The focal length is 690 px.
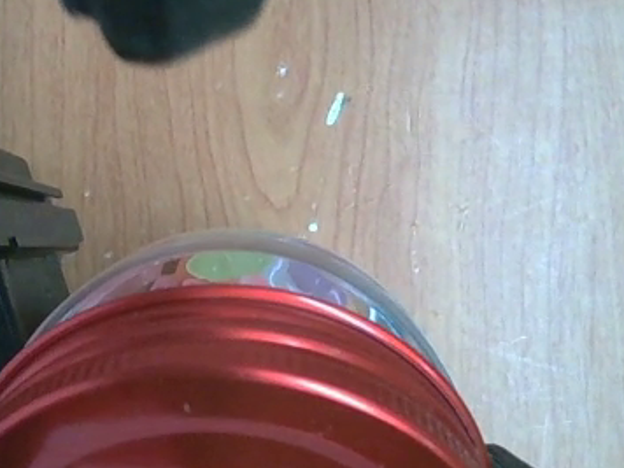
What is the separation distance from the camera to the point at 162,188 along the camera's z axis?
202 millimetres

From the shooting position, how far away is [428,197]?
20.8 cm

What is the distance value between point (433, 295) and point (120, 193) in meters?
0.10

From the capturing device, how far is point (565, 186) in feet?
0.69

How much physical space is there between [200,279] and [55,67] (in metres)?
0.15

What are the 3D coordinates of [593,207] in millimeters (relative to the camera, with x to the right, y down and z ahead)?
(81, -8, 212)

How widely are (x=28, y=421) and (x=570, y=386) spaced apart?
0.18 metres

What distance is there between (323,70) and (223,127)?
0.03m

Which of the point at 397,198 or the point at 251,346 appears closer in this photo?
the point at 251,346

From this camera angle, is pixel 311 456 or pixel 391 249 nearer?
pixel 311 456

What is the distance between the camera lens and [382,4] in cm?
20.8

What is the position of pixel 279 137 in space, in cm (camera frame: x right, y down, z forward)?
(-1.0, -2.9, 20.5)

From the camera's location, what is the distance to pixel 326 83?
206 mm

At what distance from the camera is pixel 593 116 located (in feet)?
0.70

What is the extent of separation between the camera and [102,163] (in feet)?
0.66

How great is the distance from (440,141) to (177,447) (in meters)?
0.16

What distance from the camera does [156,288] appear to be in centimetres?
8.0

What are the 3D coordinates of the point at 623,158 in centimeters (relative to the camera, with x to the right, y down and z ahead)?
(9.0, -2.2, 21.3)

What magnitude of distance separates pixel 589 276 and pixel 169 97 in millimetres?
134

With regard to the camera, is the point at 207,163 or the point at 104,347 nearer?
the point at 104,347

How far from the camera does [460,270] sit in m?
0.21
